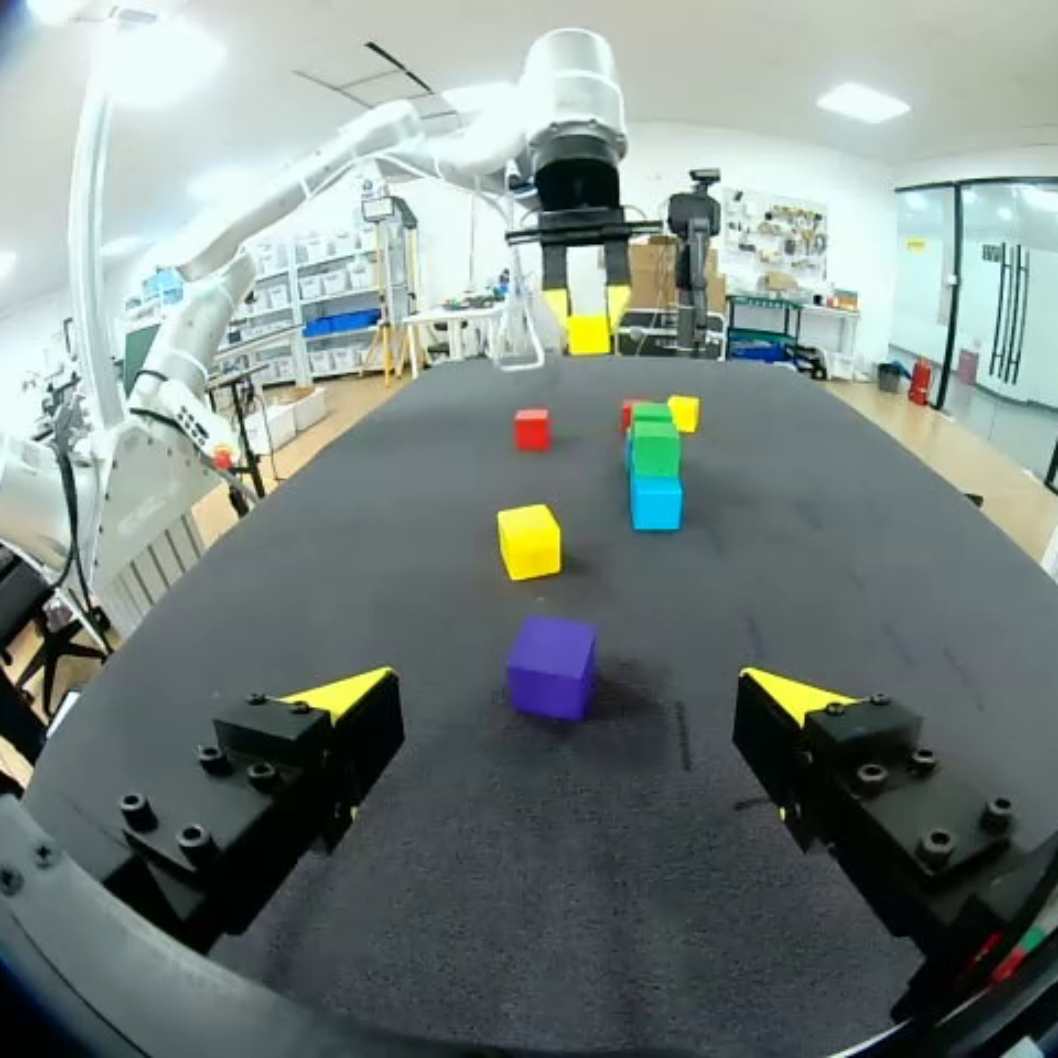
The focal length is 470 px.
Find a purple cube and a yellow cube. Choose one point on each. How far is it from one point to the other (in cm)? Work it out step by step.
Purple cube: pixel (554, 651), depth ≈ 17.5 cm
Yellow cube: pixel (530, 534), depth ≈ 25.3 cm
Gap in the image plane ≈ 4.5 cm
Depth gap = 25.3 - 17.5 = 7.8 cm
Distance = √(gap in the image plane² + depth gap²) = √(4.5² + 7.8²) = 9.0 cm
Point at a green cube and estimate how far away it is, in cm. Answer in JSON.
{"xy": [655, 439], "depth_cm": 30.0}
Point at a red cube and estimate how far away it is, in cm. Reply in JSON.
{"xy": [534, 419], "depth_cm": 42.7}
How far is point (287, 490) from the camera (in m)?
0.37
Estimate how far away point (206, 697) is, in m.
0.17
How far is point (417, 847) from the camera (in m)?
0.12
